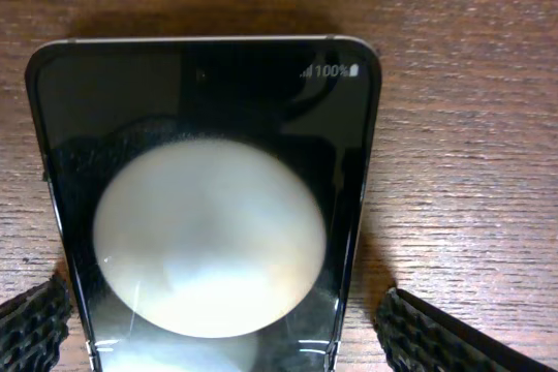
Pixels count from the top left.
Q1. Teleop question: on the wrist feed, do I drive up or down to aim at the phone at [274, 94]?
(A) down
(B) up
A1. (B)

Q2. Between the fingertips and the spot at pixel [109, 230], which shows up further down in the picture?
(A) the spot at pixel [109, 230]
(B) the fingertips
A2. (B)

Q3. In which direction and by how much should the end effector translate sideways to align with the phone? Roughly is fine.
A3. right 1 cm

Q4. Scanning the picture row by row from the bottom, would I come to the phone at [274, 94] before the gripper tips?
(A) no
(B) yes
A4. (A)

